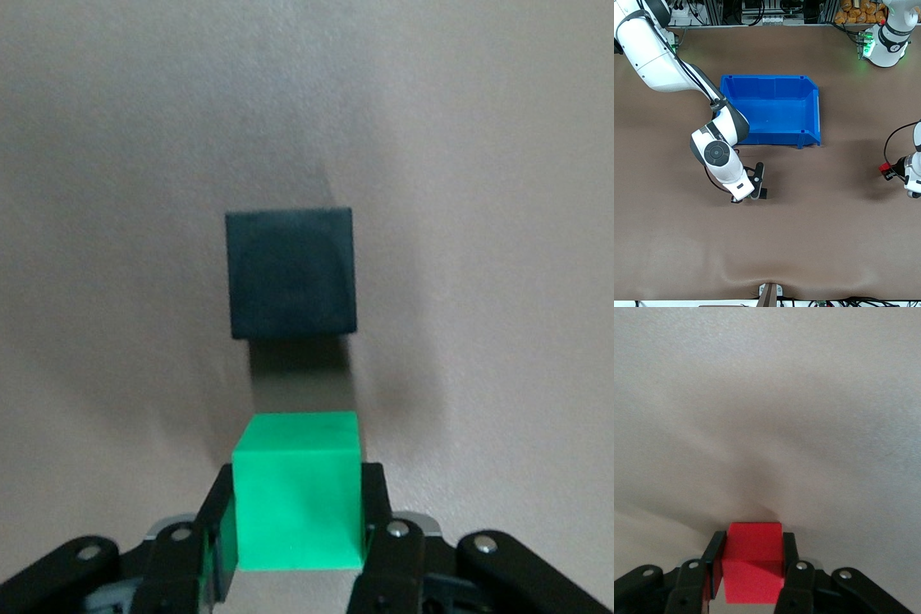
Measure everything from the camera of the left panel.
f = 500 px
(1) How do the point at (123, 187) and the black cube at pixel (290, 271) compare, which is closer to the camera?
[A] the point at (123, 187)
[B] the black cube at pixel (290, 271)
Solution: [B]
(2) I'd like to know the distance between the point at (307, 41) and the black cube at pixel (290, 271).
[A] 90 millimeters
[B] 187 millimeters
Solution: [A]
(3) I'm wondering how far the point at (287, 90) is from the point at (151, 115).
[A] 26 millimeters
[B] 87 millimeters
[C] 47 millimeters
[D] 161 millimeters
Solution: [C]
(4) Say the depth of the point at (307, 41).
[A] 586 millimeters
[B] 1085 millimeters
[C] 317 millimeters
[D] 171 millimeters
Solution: [D]
